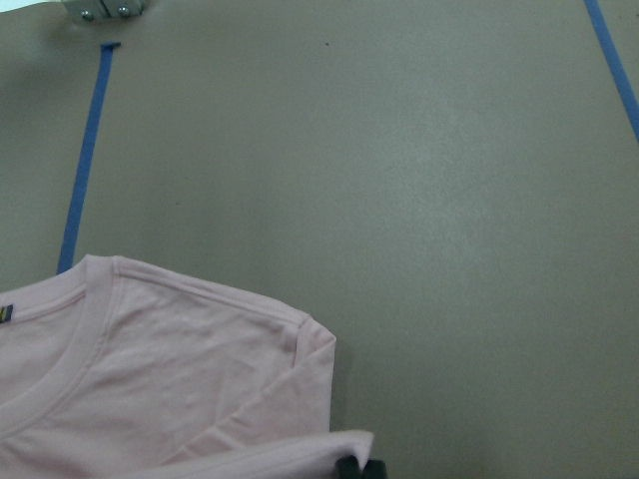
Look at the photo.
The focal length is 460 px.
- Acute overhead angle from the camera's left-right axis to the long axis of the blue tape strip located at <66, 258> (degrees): 89
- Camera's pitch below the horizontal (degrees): 65
